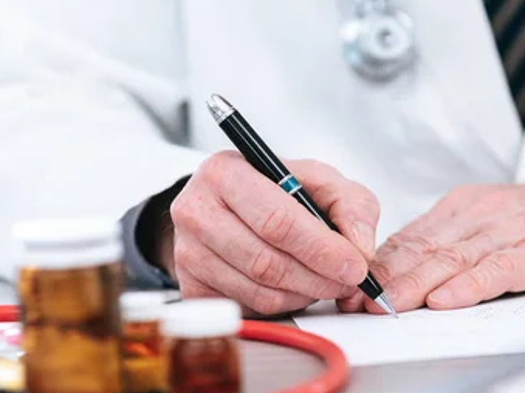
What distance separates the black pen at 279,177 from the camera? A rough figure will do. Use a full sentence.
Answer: Looking through the camera, the black pen at 279,177 is about 84 cm away.
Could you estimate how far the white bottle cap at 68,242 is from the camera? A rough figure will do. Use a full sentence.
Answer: Relative to the camera, the white bottle cap at 68,242 sits at a depth of 64 cm.
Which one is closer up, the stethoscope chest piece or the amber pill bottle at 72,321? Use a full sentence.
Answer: For the stethoscope chest piece versus the amber pill bottle at 72,321, closer to the camera is the amber pill bottle.
